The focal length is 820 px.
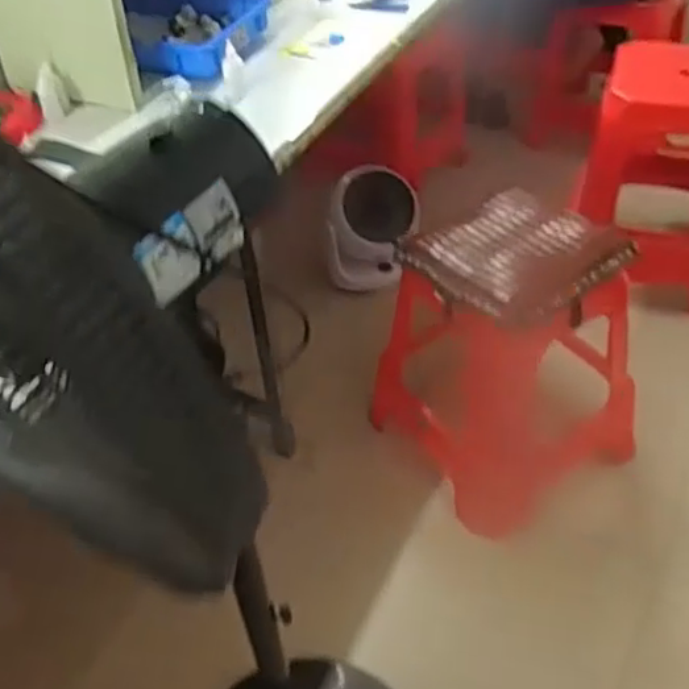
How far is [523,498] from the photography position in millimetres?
1698

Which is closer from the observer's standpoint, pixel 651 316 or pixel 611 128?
pixel 611 128

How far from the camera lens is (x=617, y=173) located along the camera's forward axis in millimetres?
1955

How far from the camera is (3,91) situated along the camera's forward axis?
1.467 m

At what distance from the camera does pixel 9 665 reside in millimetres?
1968

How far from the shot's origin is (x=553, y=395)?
5.257ft

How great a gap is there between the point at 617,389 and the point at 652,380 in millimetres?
261

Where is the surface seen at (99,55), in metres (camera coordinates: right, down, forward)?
(-0.474, -0.558, 1.531)

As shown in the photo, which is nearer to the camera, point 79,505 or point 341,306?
point 79,505

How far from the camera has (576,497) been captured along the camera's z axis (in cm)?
179.8

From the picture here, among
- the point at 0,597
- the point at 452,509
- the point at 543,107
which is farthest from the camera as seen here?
the point at 543,107

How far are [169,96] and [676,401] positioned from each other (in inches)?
49.87

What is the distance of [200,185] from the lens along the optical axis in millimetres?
570

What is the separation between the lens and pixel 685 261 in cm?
210.7

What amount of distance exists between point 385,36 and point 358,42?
0.060 m

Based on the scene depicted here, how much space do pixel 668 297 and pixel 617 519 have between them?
659mm

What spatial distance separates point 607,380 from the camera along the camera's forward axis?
1674 mm

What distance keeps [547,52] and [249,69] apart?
1.359 m

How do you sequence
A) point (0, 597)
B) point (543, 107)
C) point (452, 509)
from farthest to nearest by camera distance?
point (543, 107)
point (0, 597)
point (452, 509)

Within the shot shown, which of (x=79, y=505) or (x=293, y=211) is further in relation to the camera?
(x=293, y=211)

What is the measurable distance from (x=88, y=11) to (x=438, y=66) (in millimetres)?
1090

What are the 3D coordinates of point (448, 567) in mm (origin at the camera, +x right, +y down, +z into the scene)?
(212, 456, 1748)

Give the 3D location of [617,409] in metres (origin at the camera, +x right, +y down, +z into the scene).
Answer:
(0.554, 0.129, 1.734)
